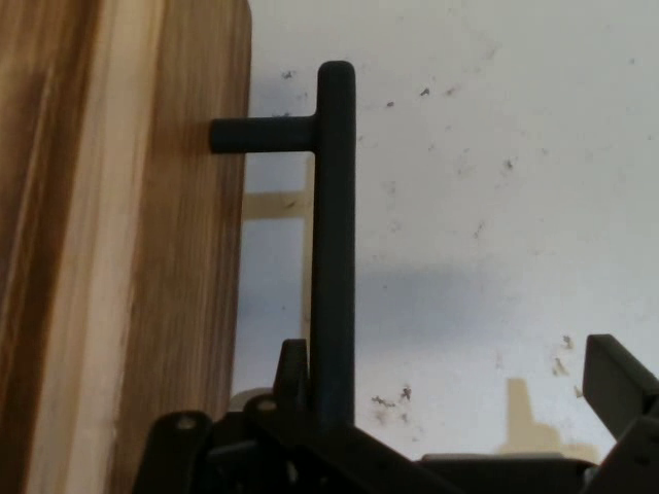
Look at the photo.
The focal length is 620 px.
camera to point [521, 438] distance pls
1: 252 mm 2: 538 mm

1

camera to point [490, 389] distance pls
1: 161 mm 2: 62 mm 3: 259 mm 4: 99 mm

3

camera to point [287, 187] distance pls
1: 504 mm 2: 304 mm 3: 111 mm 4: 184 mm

2

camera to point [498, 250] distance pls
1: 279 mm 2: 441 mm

1

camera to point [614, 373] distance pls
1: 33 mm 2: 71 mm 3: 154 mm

3

